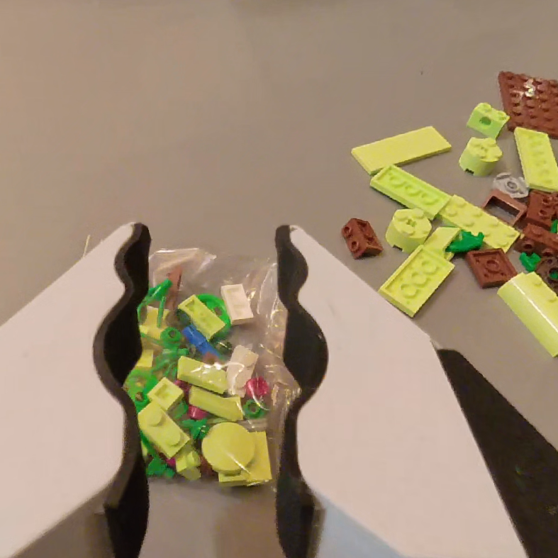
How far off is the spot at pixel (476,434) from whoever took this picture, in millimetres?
around 82mm
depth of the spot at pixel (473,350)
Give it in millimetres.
around 219mm
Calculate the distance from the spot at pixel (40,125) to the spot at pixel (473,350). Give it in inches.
around 8.2in
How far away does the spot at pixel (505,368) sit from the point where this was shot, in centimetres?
around 21.7cm
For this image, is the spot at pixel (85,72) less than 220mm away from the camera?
nope
